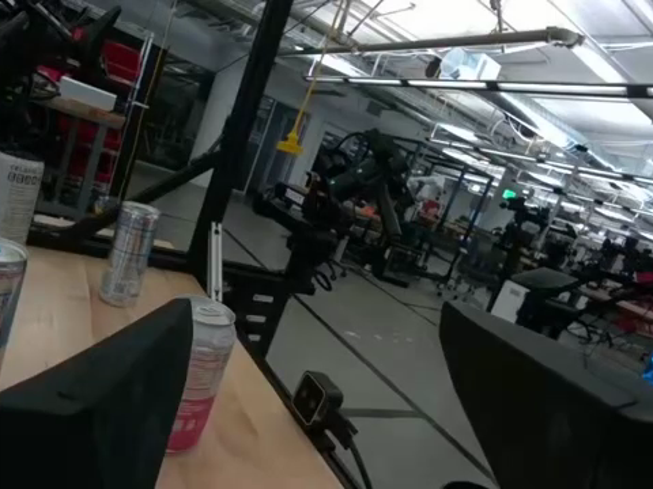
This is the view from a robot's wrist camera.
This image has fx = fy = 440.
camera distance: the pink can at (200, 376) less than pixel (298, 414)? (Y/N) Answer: Y
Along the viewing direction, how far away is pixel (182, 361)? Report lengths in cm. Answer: 9.3
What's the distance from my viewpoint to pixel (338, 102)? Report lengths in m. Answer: 5.022
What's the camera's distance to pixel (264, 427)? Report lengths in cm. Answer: 44.7
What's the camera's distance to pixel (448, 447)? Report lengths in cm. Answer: 239.9
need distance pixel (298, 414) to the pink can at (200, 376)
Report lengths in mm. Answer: 171
